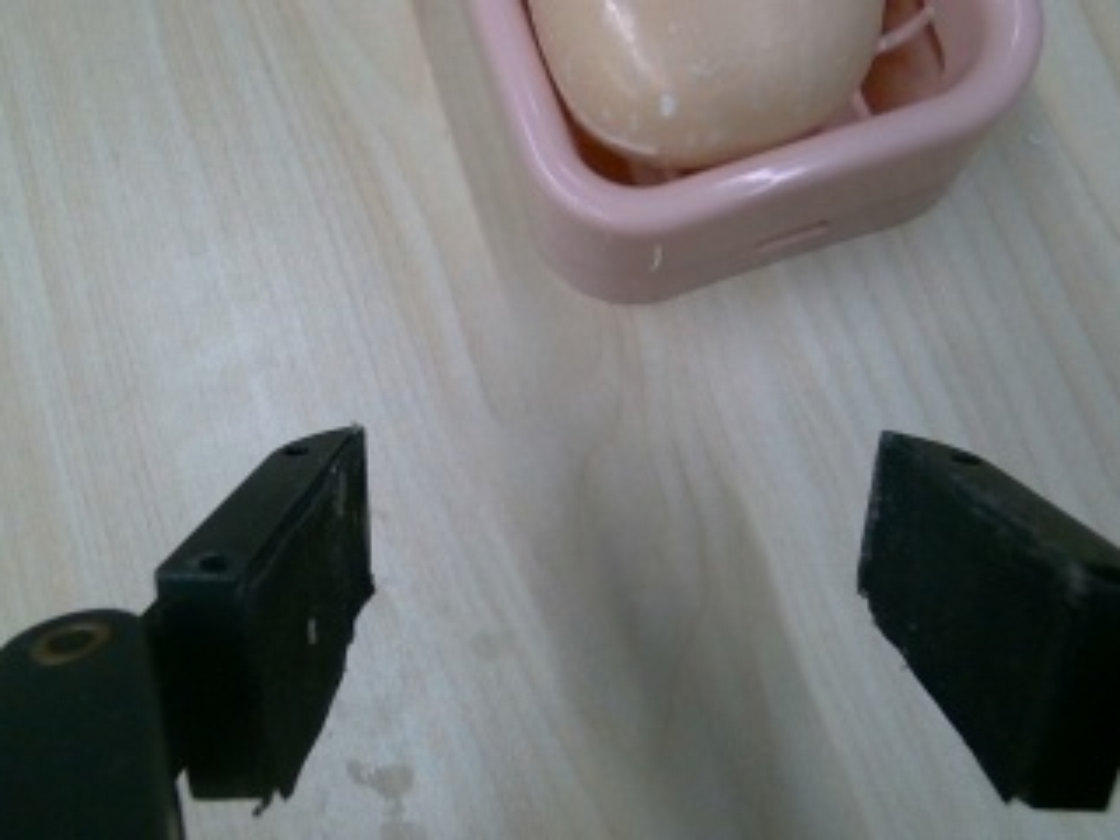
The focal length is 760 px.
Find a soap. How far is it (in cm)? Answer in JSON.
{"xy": [701, 61], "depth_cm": 11.3}
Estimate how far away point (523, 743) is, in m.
0.143
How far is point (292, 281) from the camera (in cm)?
16.0
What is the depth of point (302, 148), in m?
0.163
